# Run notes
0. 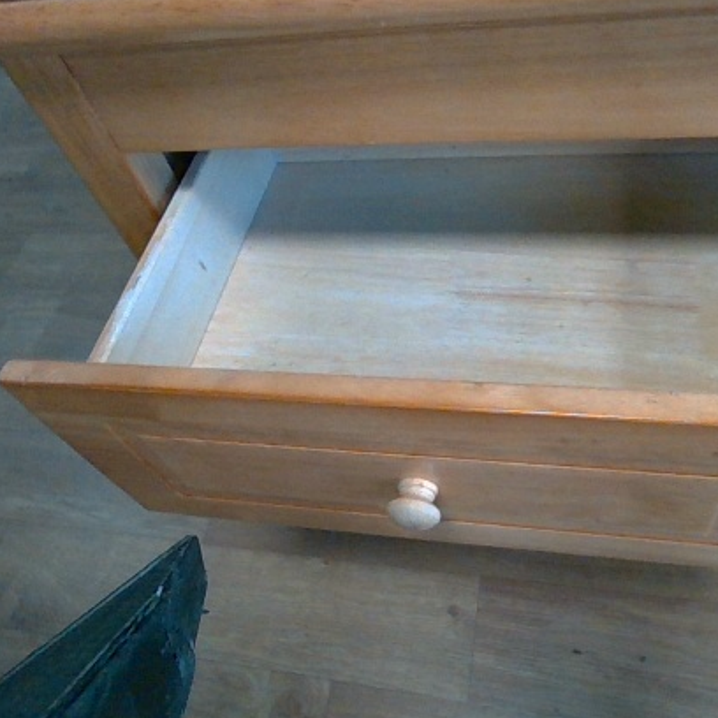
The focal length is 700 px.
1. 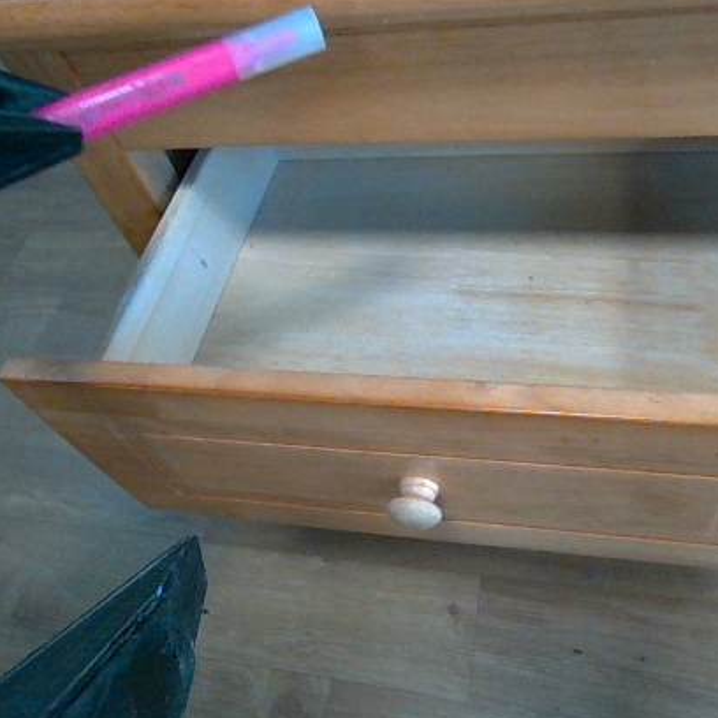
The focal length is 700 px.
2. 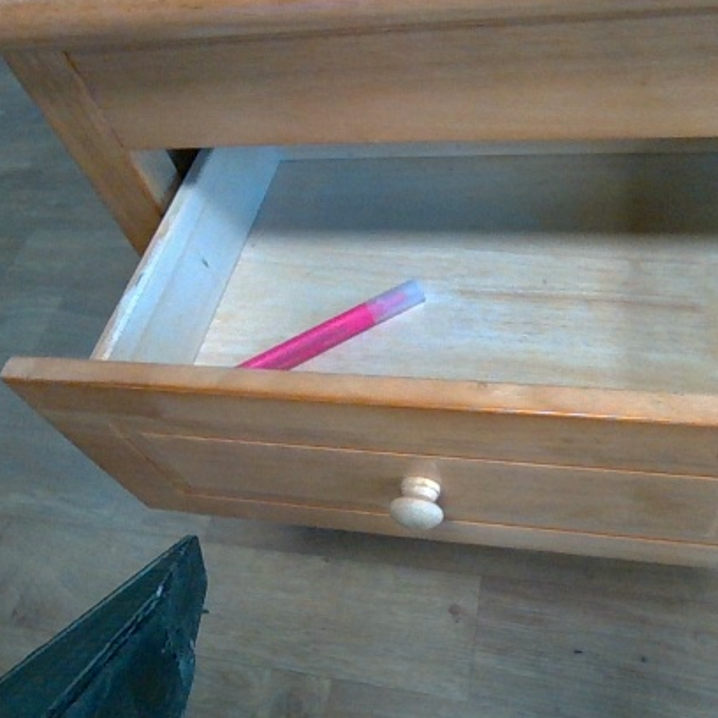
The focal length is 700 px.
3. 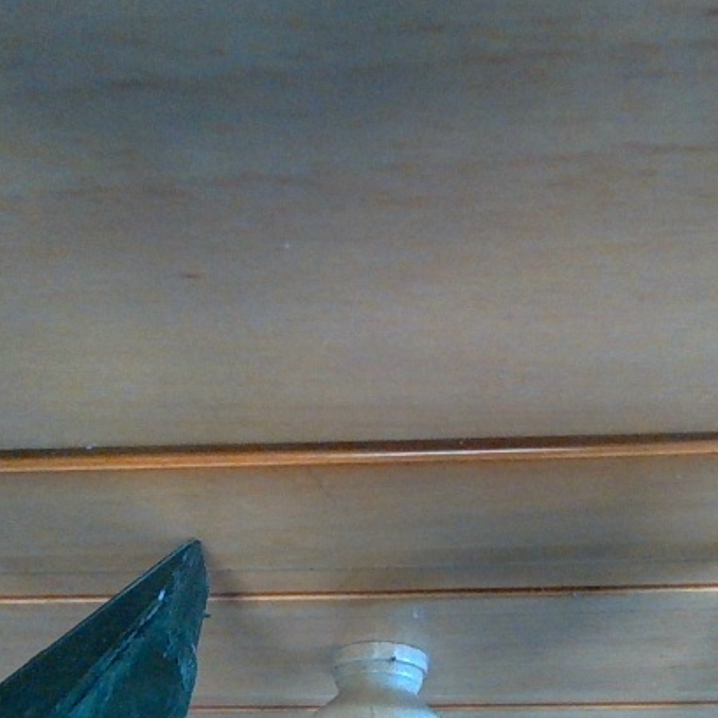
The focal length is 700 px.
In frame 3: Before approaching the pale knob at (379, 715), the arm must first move 1.5 cm to the left and 4.0 cm down.
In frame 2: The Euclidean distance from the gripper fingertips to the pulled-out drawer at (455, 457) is 19.7 cm.
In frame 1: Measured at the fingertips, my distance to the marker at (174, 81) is 18.8 cm.
